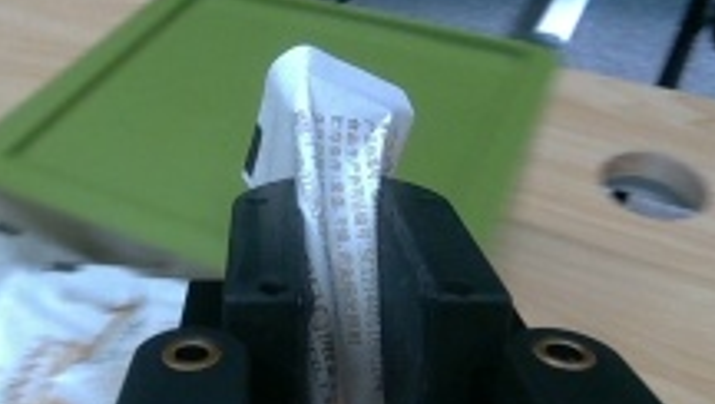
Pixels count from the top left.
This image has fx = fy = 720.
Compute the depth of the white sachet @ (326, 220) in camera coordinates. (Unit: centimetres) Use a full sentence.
The depth of the white sachet @ (326, 220) is 10 centimetres.
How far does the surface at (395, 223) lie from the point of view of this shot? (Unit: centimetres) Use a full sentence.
The surface at (395, 223) is at a depth of 9 centimetres.
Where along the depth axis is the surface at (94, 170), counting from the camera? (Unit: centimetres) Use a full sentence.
The depth of the surface at (94, 170) is 19 centimetres.
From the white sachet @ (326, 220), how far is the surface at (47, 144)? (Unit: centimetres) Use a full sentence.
The segment joining the white sachet @ (326, 220) and the surface at (47, 144) has a length of 13 centimetres.
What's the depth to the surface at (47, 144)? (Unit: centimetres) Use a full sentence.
The depth of the surface at (47, 144) is 19 centimetres.
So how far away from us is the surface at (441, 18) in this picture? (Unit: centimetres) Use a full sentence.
The scene depth at the surface at (441, 18) is 160 centimetres.
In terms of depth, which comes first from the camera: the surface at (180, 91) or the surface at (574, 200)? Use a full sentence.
Of the surface at (180, 91) and the surface at (574, 200), the lower depth value goes to the surface at (180, 91).
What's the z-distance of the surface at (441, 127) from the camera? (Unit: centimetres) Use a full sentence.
The depth of the surface at (441, 127) is 21 centimetres.
